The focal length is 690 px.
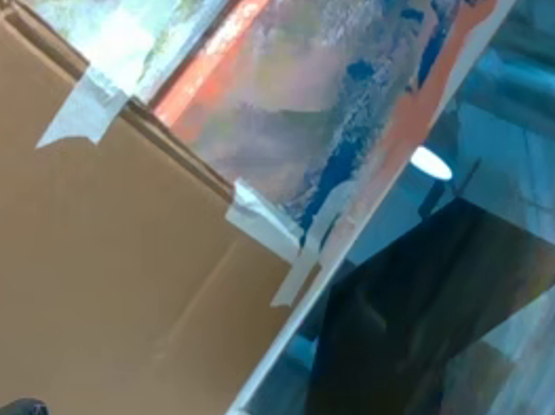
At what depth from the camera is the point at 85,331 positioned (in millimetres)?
677

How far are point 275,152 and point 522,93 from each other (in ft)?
1.513

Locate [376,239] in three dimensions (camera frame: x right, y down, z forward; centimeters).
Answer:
(15.2, 4.7, 102.4)

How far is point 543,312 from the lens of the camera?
886 millimetres

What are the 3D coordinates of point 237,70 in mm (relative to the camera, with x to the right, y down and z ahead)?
(-36, -134, 678)

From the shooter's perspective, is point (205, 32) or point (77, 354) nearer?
point (205, 32)

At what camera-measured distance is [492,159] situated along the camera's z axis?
0.999m

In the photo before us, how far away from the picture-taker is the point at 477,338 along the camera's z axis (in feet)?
2.984

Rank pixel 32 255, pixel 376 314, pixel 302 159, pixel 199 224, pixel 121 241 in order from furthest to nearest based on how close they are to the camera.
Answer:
pixel 376 314, pixel 302 159, pixel 199 224, pixel 121 241, pixel 32 255

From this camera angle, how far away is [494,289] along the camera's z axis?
92.4cm

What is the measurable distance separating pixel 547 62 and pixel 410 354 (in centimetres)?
50.1

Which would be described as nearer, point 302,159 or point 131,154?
point 131,154

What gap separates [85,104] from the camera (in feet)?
1.839

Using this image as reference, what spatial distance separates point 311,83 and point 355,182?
215mm

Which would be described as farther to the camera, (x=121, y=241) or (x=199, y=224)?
(x=199, y=224)

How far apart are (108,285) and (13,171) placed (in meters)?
0.170

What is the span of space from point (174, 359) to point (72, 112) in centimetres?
35.6

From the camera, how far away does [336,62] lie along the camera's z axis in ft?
2.607

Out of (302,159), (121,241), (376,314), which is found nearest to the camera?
(121,241)

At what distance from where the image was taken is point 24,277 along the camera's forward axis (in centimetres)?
59.4

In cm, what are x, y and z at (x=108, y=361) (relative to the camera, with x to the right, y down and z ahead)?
(-16.6, 15.5, 72.3)

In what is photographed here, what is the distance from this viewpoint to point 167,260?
72.3cm

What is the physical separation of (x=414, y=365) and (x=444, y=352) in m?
0.044
